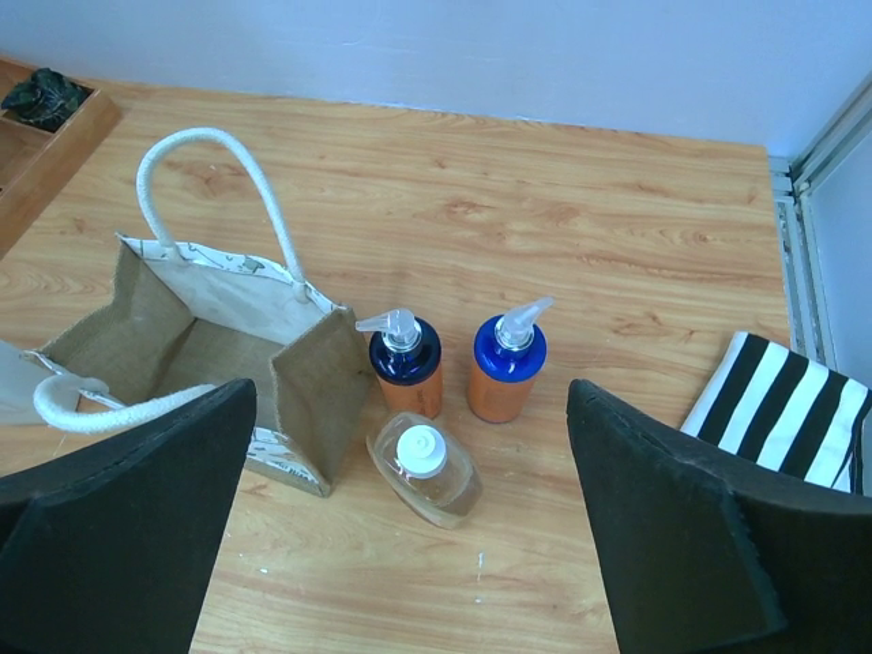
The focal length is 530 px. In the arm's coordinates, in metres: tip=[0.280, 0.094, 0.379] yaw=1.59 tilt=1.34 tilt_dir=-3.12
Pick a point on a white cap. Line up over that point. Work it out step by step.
White cap: at (423, 453)
Where the gripper would land: (429, 509)
Offset right in the image ≈ -0.003 m
Offset up in the image ≈ 0.027 m
Image right, in the arm's axes = (cos(yaw), sin(yaw)) = (cos(1.59), sin(1.59)) = (-0.019, 1.000)
Image up, in the arm's axes = (-sin(yaw), cos(yaw)) = (-1.000, -0.019)
Move = offset right × image right + offset up × image up = -0.003 × (-0.019, 1.000) + 0.027 × (-1.000, -0.019) = (-0.027, -0.004) m
New position = tip + move = (0.280, 0.094) + (-0.027, -0.004) = (0.253, 0.090) m
Distance to move = √((-0.027)² + (-0.004)²) = 0.027 m
Lined up before the move (within 0.02 m)? 0.027 ≥ 0.02, so no
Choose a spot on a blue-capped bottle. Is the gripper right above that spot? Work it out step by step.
Blue-capped bottle: at (510, 348)
Where the gripper would land: (429, 509)
Offset right in the image ≈ 0.057 m
Offset up in the image ≈ 0.108 m
Image right, in the arm's axes = (cos(yaw), sin(yaw)) = (cos(1.59), sin(1.59)) = (-0.019, 1.000)
Image up, in the arm's axes = (-sin(yaw), cos(yaw)) = (-1.000, -0.019)
Move = offset right × image right + offset up × image up = 0.057 × (-0.019, 1.000) + 0.108 × (-1.000, -0.019) = (-0.109, 0.055) m
New position = tip + move = (0.280, 0.094) + (-0.109, 0.055) = (0.171, 0.149) m
Distance to move = √((-0.109)² + 0.055²) = 0.122 m
Lined up (within 0.02 m)? 0.122 ≥ 0.02, so no
